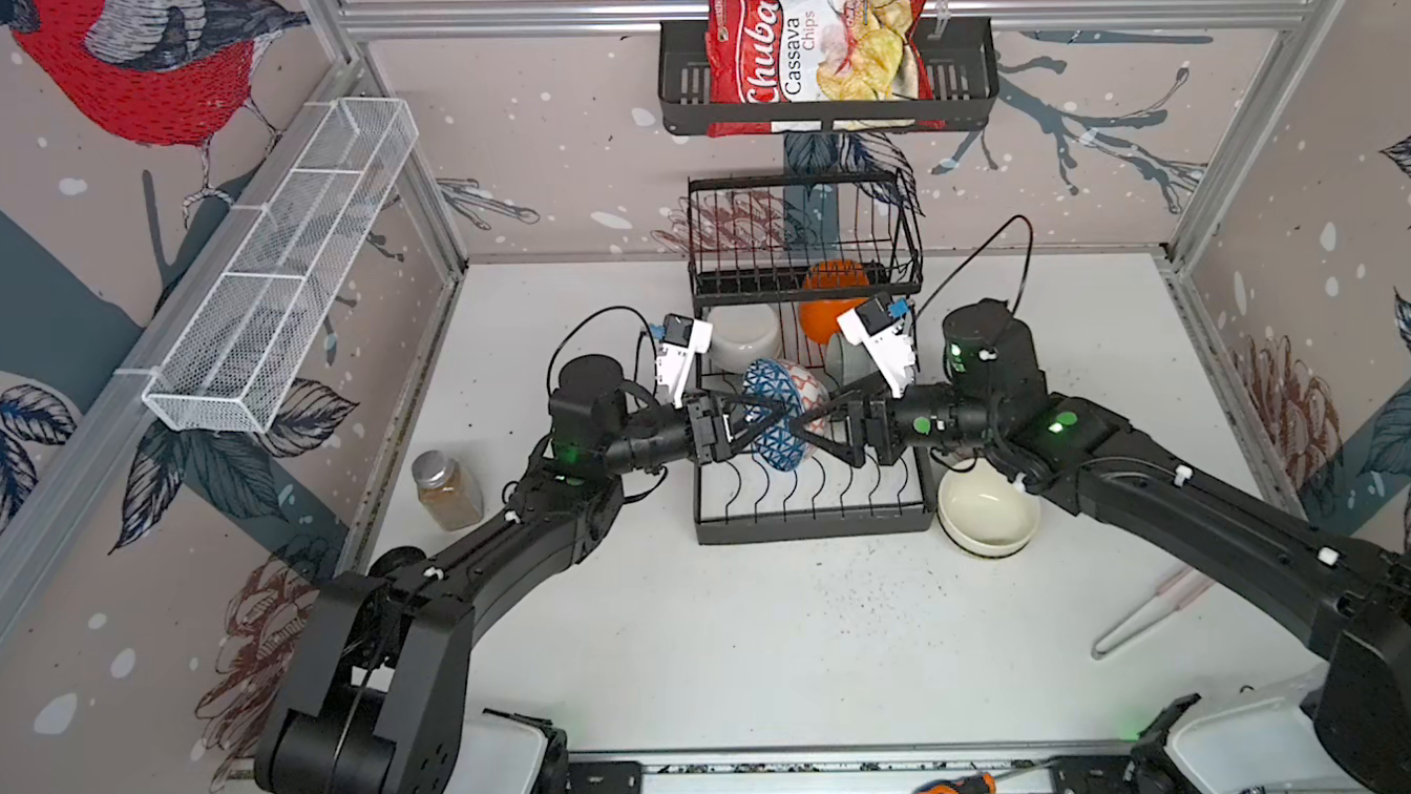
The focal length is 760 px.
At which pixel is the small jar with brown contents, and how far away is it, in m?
(435, 475), 0.860 m
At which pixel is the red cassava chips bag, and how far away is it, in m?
(817, 56), 0.887 m
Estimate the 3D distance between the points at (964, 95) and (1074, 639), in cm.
65.1
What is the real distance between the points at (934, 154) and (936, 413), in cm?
59.2
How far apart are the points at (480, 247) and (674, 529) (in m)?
0.611
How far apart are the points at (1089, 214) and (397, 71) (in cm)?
104.0
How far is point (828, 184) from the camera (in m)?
1.167
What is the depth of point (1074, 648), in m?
0.846
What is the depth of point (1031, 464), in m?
0.586
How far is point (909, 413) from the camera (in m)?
0.675
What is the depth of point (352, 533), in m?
0.990
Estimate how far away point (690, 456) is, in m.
0.753
